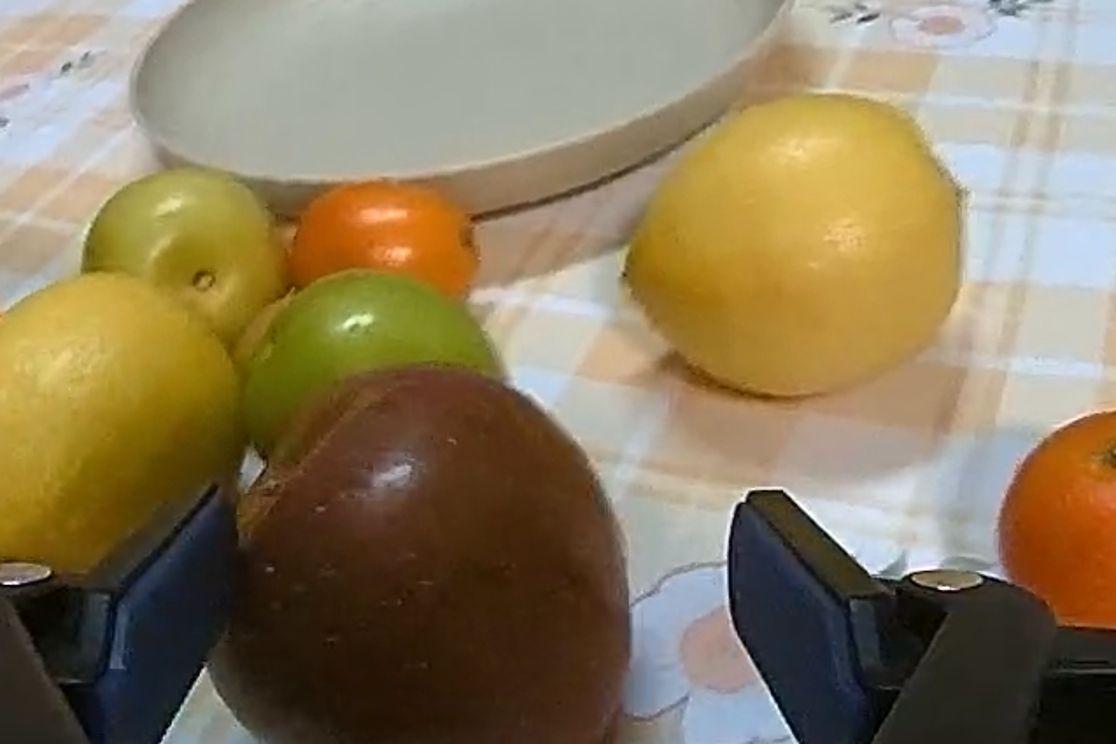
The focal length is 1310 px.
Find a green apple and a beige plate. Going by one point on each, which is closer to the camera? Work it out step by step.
Green apple: pixel (365, 319), depth ≈ 22.9 cm
Beige plate: pixel (521, 42), depth ≈ 40.0 cm
Compare the depths: 22.9 < 40.0
Answer: green apple
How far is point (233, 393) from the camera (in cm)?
23.7
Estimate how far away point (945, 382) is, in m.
0.245
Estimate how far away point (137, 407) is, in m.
0.223
